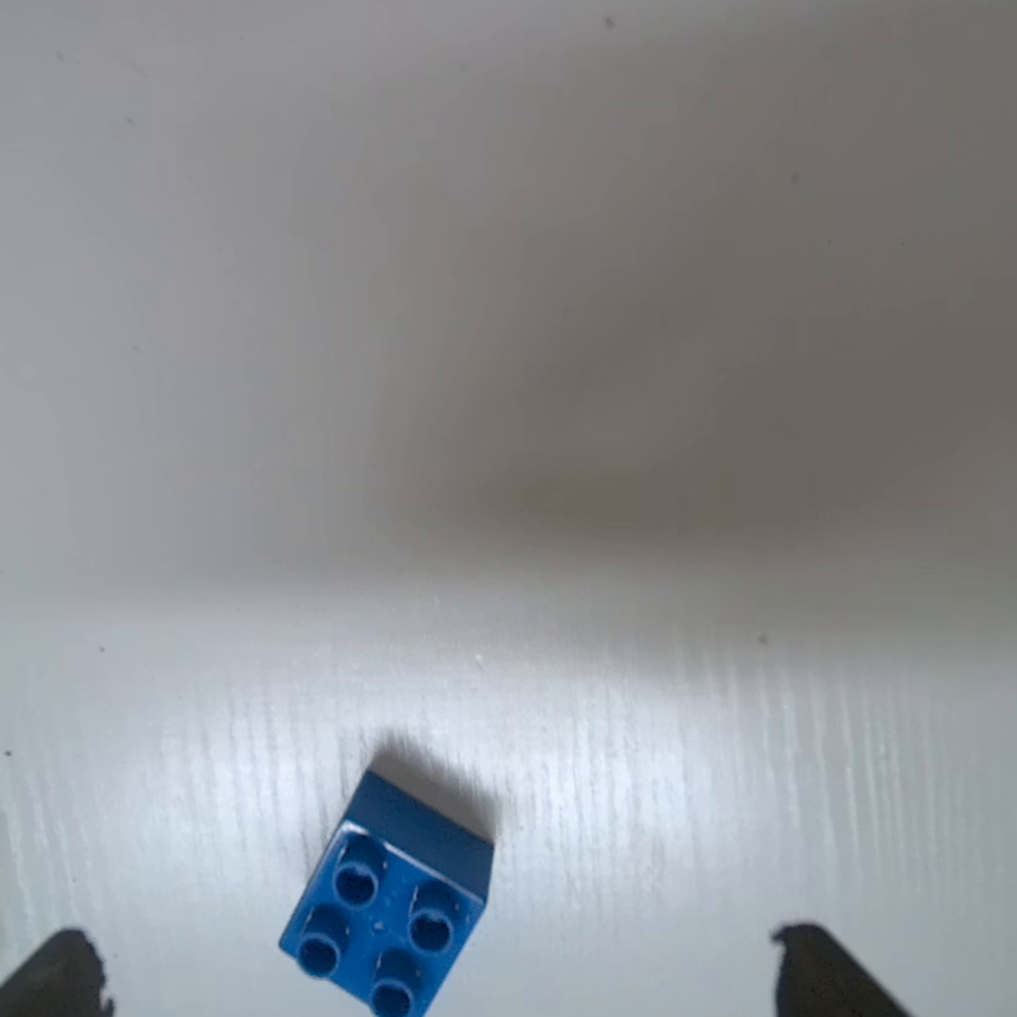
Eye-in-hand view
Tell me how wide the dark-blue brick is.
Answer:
0.031 m
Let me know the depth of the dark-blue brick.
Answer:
Its depth is about 0.159 m.
